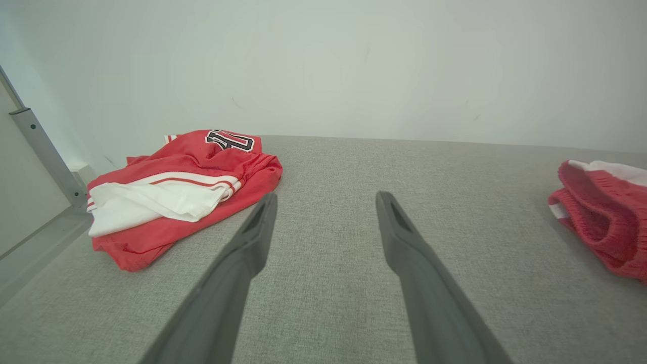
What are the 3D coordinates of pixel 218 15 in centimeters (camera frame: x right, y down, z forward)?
(-22.1, -37.5, 50.5)

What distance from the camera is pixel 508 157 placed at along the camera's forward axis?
36.4cm

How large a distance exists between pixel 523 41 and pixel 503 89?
0.094 m

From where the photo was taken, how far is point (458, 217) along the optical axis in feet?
0.827

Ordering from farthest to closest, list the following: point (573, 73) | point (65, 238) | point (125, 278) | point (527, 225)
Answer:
1. point (65, 238)
2. point (573, 73)
3. point (527, 225)
4. point (125, 278)

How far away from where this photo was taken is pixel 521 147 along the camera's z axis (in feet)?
1.317

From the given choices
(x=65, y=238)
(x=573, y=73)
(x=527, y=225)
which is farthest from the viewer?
(x=65, y=238)

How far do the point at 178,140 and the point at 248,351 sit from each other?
266mm

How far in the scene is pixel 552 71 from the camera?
1.612 feet

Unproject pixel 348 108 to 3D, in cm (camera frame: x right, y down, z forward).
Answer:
(5.9, -19.8, 57.9)

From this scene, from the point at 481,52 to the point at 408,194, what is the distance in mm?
424

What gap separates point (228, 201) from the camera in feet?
0.893

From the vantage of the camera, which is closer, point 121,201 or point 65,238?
point 121,201

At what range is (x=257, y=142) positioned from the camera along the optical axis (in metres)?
0.338

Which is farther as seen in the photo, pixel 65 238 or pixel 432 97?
pixel 65 238

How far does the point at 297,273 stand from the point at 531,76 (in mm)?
633

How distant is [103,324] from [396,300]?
227mm

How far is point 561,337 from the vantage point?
162mm

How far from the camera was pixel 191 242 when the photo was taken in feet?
0.782

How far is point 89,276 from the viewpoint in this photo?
218mm

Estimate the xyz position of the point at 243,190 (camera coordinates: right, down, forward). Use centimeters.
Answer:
(-9.1, -0.3, 28.0)

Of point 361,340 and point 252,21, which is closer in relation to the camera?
point 361,340

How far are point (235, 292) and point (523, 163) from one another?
0.429 m
